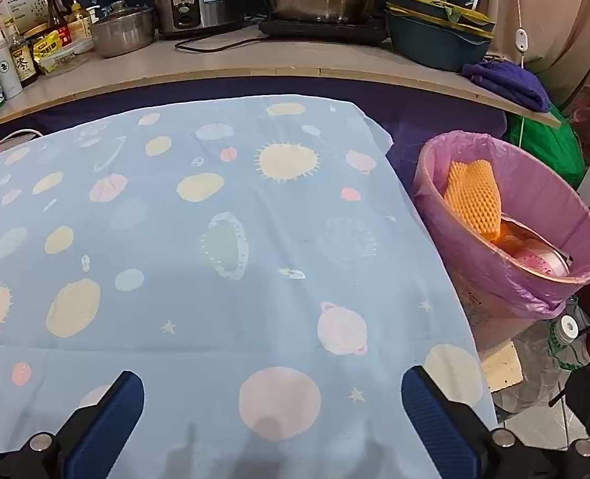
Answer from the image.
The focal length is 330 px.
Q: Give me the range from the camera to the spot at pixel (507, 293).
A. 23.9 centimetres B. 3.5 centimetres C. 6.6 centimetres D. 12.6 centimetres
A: A. 23.9 centimetres
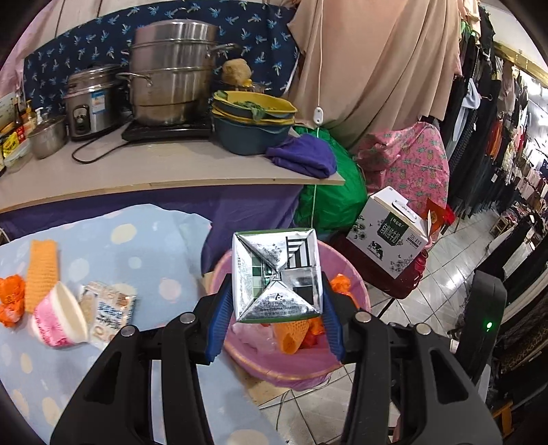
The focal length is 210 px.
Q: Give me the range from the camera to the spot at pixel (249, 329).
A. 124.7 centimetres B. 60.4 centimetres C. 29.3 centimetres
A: C. 29.3 centimetres
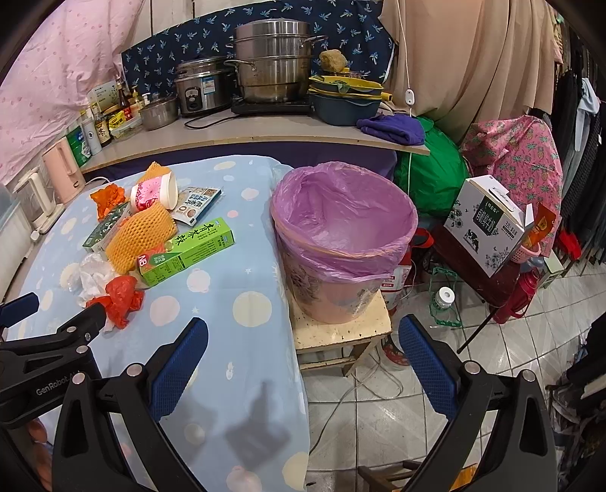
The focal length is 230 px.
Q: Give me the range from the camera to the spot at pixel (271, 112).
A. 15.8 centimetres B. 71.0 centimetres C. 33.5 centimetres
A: B. 71.0 centimetres
